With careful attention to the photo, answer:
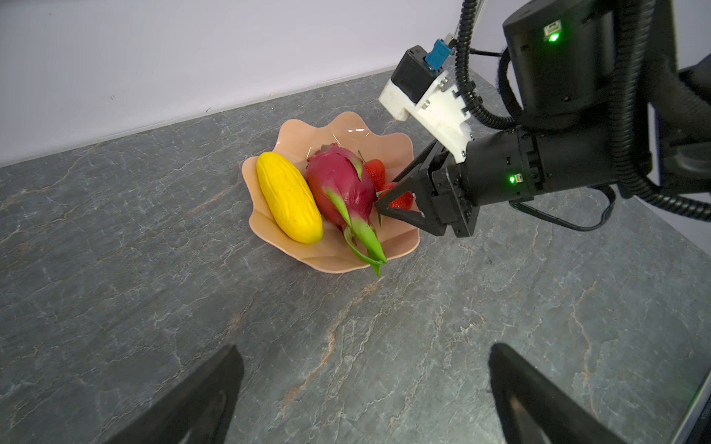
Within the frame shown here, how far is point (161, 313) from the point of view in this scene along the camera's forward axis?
28.8 cm

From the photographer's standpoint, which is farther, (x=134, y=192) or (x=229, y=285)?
(x=134, y=192)

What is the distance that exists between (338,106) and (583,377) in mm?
548

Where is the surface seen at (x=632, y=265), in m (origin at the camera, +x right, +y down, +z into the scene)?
(0.425, 0.069, 0.386)

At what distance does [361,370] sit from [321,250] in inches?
5.32

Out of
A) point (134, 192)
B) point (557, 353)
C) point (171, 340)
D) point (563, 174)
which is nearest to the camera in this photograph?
point (563, 174)

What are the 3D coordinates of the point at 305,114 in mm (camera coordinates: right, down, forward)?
(-104, -191, 492)

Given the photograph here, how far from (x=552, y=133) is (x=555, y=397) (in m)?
0.173

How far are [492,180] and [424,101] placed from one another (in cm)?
8.3

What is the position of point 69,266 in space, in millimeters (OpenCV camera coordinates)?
(-354, 55, 305)

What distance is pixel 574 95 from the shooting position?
0.151 m

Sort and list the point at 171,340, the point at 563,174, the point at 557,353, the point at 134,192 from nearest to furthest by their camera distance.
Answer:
the point at 563,174, the point at 171,340, the point at 557,353, the point at 134,192

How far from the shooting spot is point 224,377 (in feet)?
0.279

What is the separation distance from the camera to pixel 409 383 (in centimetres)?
27.6

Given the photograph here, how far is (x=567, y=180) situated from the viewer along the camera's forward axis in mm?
180

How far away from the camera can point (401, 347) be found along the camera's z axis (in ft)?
0.964

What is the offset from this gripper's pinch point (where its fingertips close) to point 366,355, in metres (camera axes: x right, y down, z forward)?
(0.010, 0.096, 0.192)

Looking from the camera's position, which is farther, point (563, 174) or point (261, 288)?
point (261, 288)

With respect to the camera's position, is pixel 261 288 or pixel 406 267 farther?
pixel 406 267

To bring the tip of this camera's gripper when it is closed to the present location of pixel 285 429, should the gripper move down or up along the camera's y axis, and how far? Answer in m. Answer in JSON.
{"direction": "down", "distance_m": 0.143}

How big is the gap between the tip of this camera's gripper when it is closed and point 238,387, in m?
0.046

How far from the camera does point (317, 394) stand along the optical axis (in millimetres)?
263

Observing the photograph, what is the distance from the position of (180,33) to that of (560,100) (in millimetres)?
515

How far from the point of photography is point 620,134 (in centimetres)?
15.2

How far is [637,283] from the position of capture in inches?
14.59

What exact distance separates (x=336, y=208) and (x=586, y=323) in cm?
36.0

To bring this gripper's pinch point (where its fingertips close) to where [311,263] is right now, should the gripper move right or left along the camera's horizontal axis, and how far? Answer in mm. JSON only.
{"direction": "left", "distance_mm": 50}
